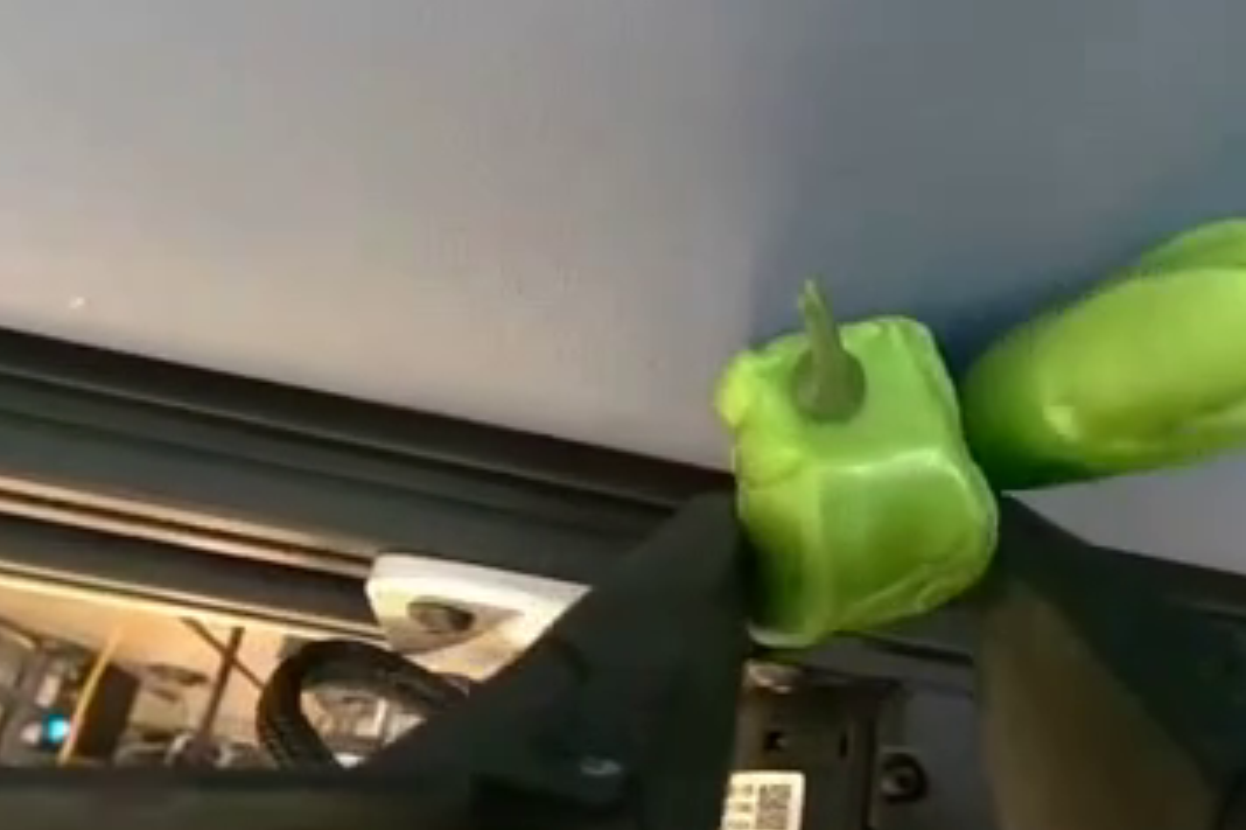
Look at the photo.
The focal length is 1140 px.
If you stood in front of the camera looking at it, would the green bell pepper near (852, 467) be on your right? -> no
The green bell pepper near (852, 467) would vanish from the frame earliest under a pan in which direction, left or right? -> left
